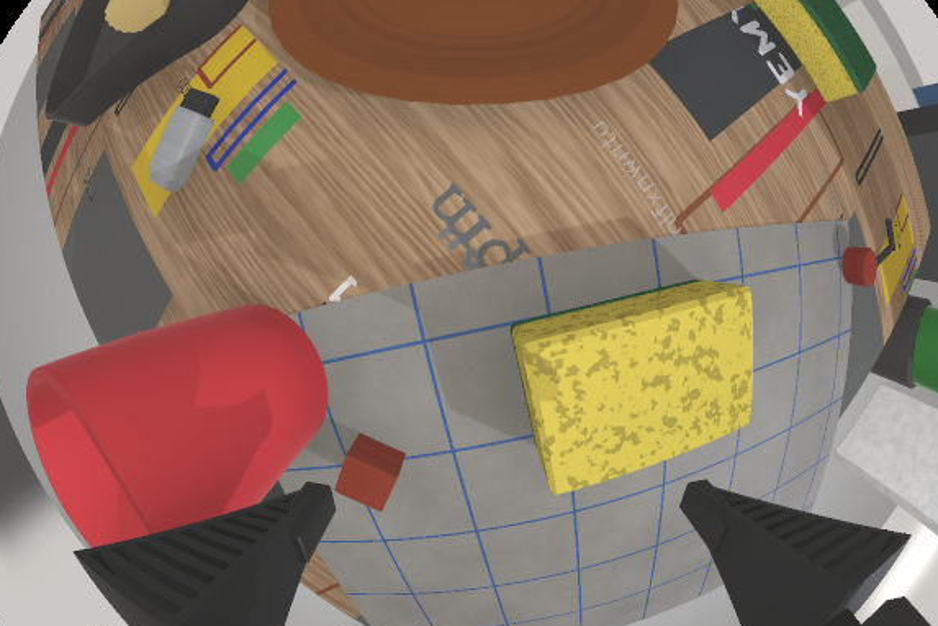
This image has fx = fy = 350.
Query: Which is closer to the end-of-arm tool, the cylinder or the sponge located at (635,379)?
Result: the sponge
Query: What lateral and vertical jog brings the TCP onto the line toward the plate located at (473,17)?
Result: left 1.2 centimetres, up 17.2 centimetres
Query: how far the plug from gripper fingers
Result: ~20.4 centimetres
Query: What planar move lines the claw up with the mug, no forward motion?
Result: left 8.1 centimetres, up 2.6 centimetres
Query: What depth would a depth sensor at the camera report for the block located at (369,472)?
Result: ~13.2 centimetres
